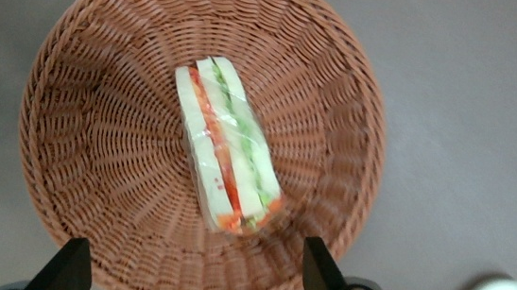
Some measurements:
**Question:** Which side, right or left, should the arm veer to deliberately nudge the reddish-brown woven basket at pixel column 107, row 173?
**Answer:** left

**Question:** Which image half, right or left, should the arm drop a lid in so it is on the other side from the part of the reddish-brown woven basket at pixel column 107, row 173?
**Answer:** right

